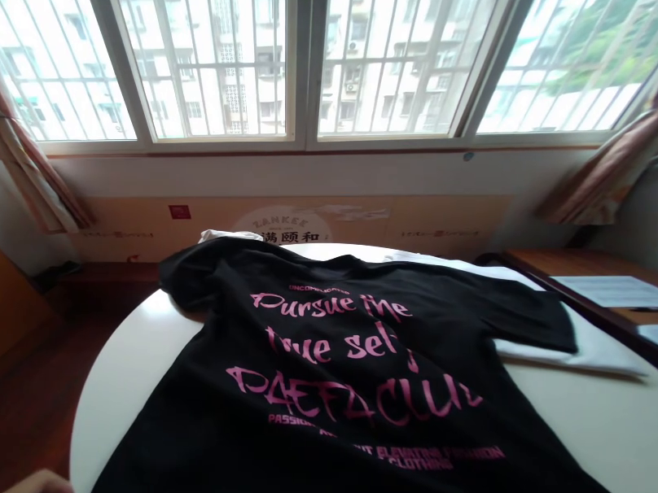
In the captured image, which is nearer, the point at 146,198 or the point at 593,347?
the point at 593,347

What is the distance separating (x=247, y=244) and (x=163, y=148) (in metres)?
1.05

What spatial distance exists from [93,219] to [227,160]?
876 mm

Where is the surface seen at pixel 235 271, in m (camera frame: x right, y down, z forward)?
(-0.181, 0.065, 0.482)

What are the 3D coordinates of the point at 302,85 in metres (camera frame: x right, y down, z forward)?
(-0.115, -0.874, 1.120)

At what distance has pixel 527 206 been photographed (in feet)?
4.94

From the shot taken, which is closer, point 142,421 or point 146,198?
point 142,421

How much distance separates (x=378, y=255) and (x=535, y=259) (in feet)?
3.42

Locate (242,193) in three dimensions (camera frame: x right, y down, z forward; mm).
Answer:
(-454, -369, 1327)

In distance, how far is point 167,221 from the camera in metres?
1.34

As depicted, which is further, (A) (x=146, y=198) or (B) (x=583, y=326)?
(A) (x=146, y=198)

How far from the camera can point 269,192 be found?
4.436ft

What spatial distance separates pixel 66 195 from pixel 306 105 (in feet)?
4.08

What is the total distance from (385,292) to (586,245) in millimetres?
1612

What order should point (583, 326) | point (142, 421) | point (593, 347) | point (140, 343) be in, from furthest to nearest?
point (583, 326)
point (593, 347)
point (140, 343)
point (142, 421)

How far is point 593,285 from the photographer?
3.839 feet

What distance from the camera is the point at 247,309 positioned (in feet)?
1.33

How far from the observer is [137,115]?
1019 mm

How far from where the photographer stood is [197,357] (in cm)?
32.5

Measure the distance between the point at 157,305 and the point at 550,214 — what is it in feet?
5.83

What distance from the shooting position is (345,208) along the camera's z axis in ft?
4.78

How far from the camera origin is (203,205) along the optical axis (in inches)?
51.68

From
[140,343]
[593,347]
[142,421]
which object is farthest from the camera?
[593,347]
